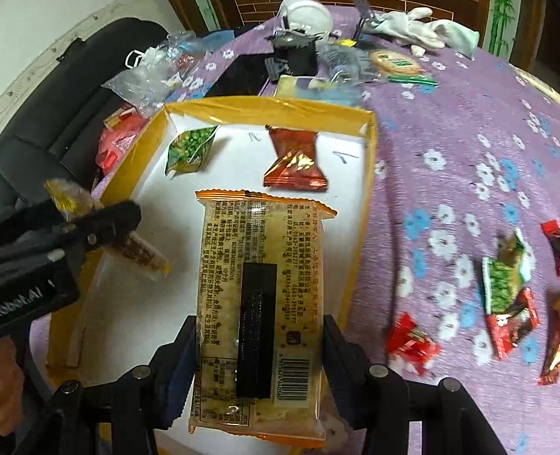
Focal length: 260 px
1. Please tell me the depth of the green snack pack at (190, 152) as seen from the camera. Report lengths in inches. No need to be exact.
9 inches
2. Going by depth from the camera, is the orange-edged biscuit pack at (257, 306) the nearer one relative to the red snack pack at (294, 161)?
yes
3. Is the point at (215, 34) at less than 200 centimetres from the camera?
yes
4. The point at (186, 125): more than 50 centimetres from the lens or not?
no
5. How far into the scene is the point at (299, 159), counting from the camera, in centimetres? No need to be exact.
20 centimetres
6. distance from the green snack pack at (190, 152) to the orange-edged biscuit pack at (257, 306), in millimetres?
171 millimetres
